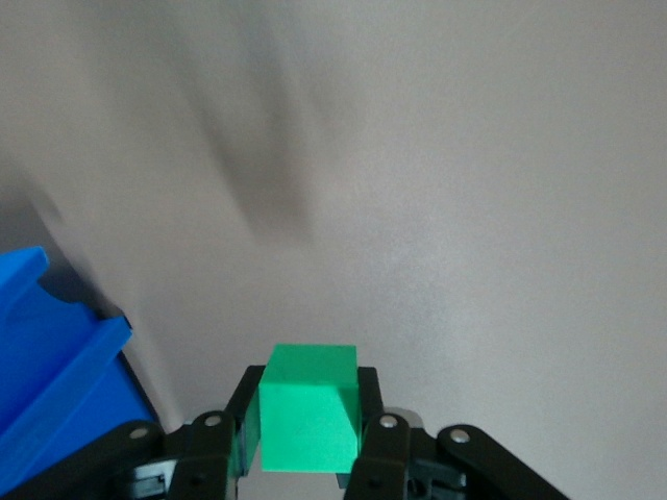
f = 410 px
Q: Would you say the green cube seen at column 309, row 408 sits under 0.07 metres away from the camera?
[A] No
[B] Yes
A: [A]
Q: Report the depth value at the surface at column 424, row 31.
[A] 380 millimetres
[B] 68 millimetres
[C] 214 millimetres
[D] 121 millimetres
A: [C]
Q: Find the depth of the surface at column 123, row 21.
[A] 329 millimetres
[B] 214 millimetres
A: [B]
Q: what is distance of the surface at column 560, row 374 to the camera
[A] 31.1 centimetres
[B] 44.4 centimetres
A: [A]
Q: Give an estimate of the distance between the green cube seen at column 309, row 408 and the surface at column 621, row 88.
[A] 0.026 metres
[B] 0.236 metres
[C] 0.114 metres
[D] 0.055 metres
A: [B]
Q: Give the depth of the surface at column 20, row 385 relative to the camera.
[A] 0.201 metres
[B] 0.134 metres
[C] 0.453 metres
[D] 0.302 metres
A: [A]
